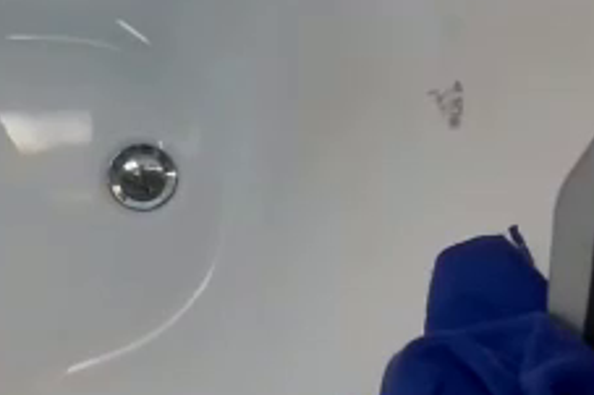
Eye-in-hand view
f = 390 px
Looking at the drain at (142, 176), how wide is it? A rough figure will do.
71 millimeters.
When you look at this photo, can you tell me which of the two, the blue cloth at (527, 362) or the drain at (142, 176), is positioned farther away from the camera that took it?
The drain.
